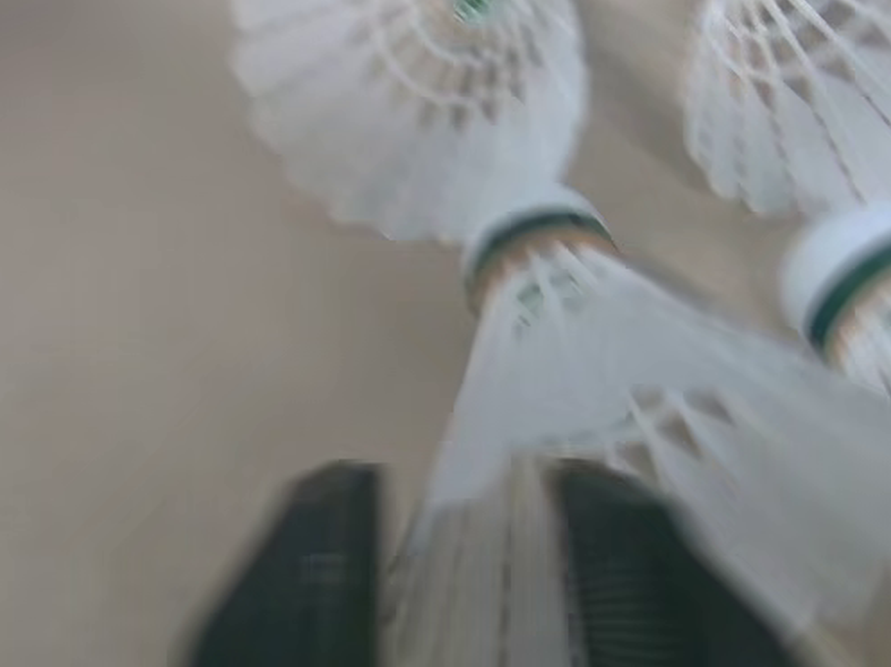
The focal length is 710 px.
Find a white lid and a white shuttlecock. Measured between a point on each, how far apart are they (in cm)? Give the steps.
White lid: at (832, 246), depth ≈ 12.0 cm
White shuttlecock: at (415, 103), depth ≈ 14.7 cm
Difference in the image plane ≈ 8.0 cm
Depth difference = 14.7 - 12.0 = 2.7 cm
Straight-line distance = sqrt(difference in the image plane^2 + depth difference^2) = sqrt(8.0^2 + 2.7^2) = 8.4 cm
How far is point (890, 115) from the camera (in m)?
0.13
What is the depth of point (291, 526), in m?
0.08
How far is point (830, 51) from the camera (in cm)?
13.1
